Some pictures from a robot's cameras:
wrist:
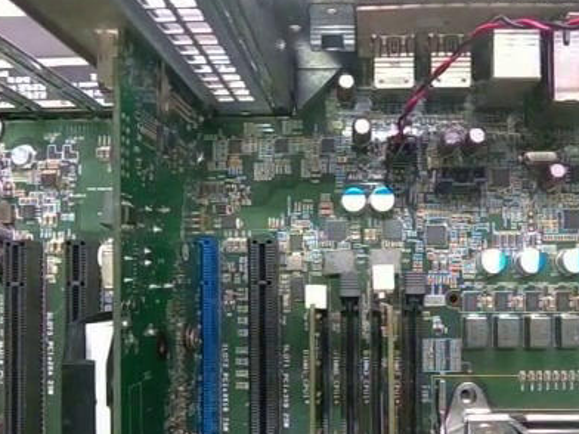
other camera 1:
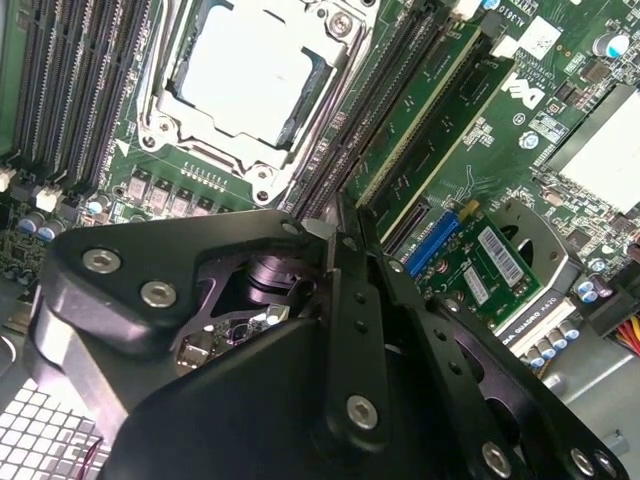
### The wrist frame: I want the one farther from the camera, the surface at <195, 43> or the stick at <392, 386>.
The stick at <392, 386>

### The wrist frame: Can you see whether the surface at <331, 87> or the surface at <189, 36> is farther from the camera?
The surface at <331, 87>

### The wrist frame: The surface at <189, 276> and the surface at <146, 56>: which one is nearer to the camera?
The surface at <146, 56>

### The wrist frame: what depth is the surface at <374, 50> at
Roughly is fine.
19 cm

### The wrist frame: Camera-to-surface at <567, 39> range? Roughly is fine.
17 cm

